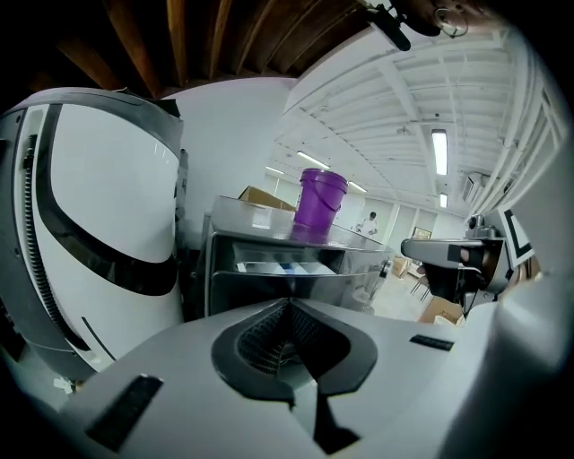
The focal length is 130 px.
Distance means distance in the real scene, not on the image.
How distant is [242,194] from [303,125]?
2.399 meters

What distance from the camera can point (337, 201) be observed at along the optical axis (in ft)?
1.374

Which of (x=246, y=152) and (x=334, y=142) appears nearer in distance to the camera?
(x=246, y=152)

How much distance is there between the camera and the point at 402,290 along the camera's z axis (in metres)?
2.811

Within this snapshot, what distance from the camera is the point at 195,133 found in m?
1.009

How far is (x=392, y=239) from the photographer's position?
4.618 meters

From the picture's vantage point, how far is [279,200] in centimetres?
125.6

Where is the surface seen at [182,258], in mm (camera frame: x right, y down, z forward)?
(-1068, 289, 1189)

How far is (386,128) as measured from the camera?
1654mm

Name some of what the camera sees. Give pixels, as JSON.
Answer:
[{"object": "drawer", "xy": [285, 267]}]

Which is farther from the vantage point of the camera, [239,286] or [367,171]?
[367,171]

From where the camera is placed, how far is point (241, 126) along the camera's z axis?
121.0 cm

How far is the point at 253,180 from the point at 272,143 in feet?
1.679

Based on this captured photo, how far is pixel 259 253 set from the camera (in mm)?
164

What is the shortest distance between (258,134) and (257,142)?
0.085m

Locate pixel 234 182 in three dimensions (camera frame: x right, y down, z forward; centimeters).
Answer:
(-58.1, -54.8, 143.1)

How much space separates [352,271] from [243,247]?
0.728 feet

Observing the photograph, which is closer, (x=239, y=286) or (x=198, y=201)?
(x=239, y=286)
